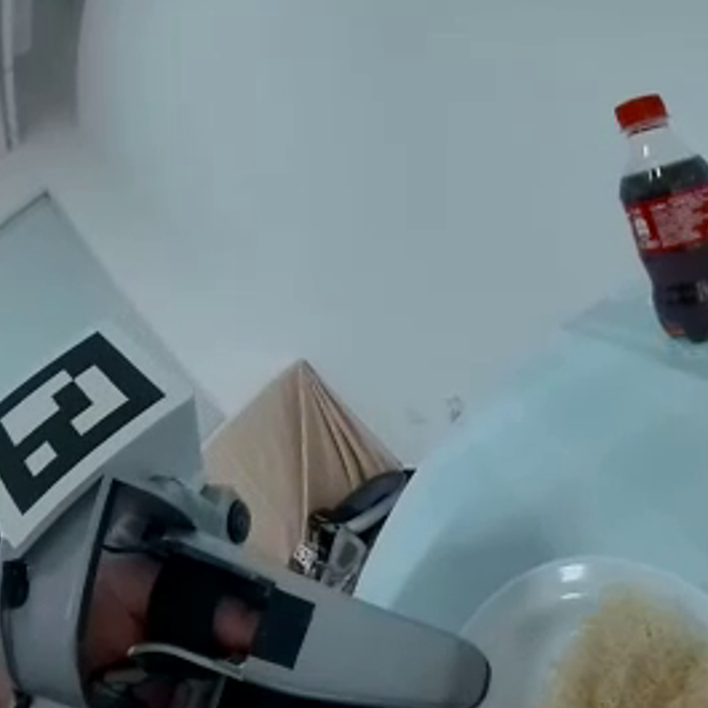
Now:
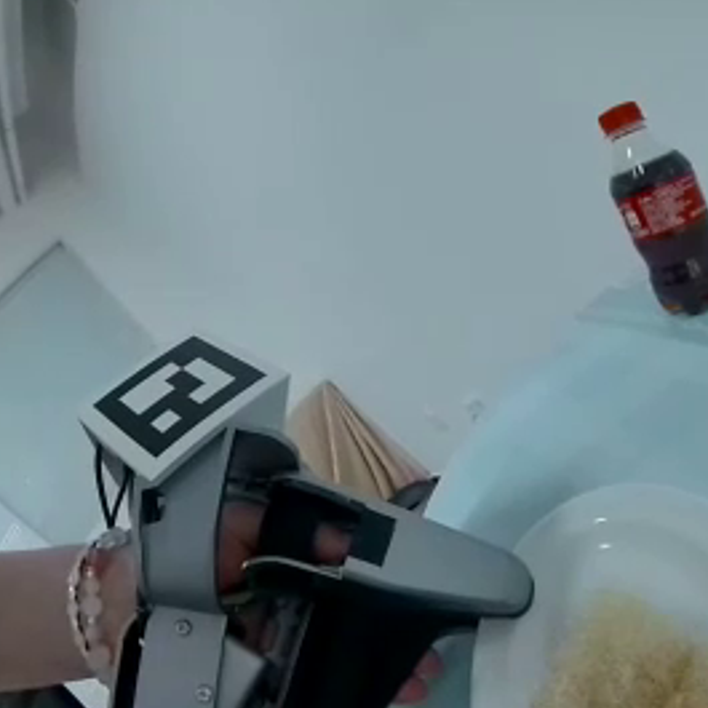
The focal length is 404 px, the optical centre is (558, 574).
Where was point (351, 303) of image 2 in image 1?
[336, 283]
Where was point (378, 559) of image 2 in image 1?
[288, 657]
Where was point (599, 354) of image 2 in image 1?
[588, 373]
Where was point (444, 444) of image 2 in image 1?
[419, 439]
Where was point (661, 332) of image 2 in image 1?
[660, 358]
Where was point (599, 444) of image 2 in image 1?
[579, 486]
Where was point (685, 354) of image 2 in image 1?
[685, 387]
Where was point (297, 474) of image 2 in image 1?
[192, 537]
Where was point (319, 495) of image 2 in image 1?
[218, 567]
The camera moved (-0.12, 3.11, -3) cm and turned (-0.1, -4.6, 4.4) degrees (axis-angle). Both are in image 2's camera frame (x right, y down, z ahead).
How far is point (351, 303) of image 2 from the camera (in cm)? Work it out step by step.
Match in image 1: (336, 283)
Lens distortion: too large to triangulate
Depth by eye ~ 108.7 cm
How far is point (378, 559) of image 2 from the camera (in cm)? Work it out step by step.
Match in image 1: (288, 657)
Lens distortion: too large to triangulate
Depth by eye ~ 13.5 cm
